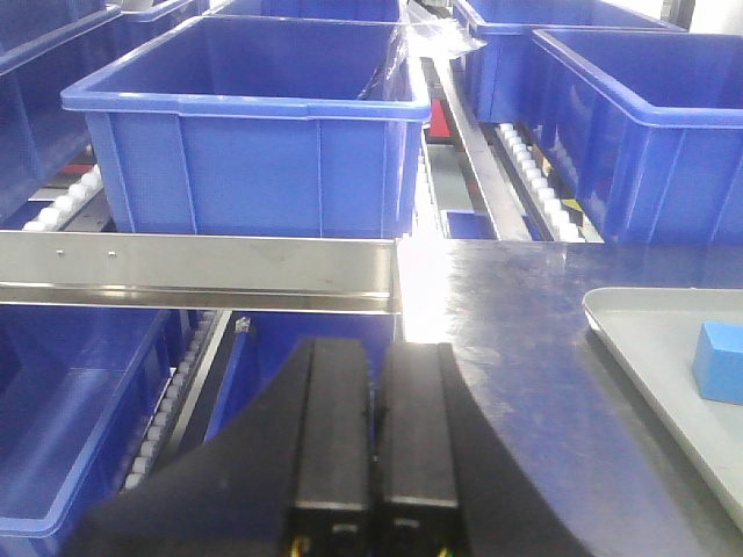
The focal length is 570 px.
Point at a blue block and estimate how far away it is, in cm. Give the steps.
Location: (720, 363)
Edges: (717, 322), (717, 400)
Span in pixels = 400 − 322 = 78 px
True span ≈ 4.8 cm
Distance from the camera = focal length × true span ÷ span in pixels = 570 × 4.8 ÷ 78 = 35.1 cm
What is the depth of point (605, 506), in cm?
29.8
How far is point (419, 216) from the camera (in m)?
0.694
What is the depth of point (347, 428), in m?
0.089
